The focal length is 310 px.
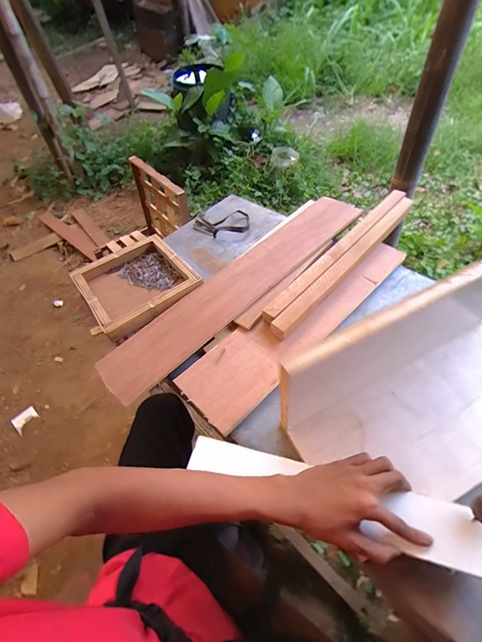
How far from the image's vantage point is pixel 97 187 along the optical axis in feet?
7.614

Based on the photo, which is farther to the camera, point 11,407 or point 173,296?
point 11,407

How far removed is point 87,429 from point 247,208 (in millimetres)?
1004

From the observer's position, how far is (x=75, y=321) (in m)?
1.589

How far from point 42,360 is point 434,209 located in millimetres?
2383

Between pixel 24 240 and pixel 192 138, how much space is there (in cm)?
134.1

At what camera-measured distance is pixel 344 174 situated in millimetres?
2246

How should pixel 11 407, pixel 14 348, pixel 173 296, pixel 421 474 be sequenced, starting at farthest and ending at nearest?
pixel 14 348, pixel 11 407, pixel 173 296, pixel 421 474

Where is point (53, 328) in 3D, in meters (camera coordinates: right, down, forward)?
(-0.947, 0.039, 1.583)

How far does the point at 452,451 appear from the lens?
43.5 cm

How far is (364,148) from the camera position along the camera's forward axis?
7.477 ft

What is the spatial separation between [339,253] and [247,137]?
2.143 metres

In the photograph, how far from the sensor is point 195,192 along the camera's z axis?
224.5 cm

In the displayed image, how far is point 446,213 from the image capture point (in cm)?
193.5

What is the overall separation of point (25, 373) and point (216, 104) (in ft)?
5.969

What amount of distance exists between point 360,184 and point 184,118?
128.1 cm

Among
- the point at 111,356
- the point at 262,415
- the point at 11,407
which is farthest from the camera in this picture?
the point at 11,407

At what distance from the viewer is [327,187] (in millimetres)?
2185

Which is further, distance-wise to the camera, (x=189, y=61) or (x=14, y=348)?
(x=189, y=61)

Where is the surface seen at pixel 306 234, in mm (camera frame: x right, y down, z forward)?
(158, -209, 758)

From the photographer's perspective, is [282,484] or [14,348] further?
[14,348]

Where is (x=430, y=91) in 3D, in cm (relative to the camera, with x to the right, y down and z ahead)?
(55.1, -66.6, 91.1)

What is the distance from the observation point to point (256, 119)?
2.512 metres
